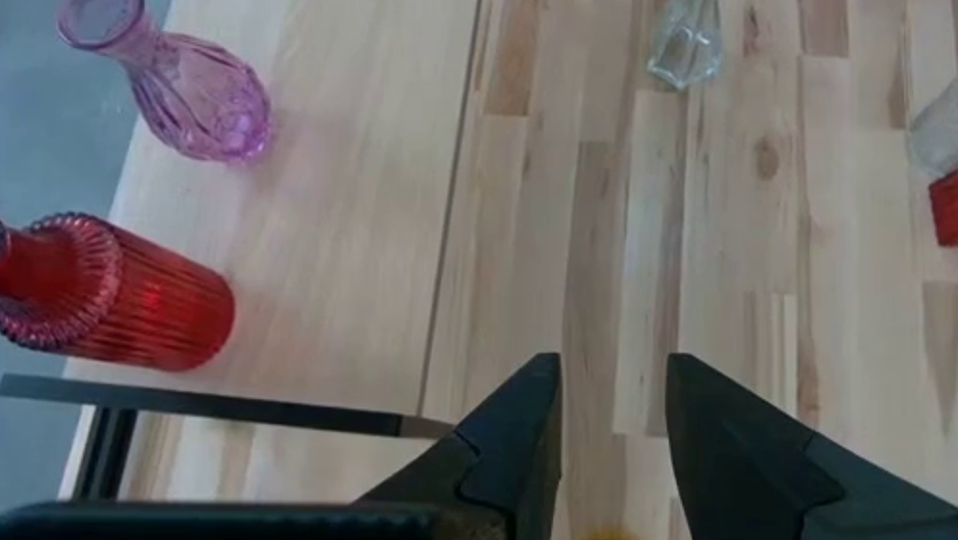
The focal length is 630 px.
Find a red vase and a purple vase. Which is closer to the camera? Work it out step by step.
Red vase: at (101, 297), depth ≈ 25.3 cm
Purple vase: at (199, 91), depth ≈ 30.5 cm
Compare the depths: 25.3 < 30.5
Closer: red vase
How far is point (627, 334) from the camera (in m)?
0.473
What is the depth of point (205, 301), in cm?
31.7
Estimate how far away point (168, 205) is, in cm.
35.7
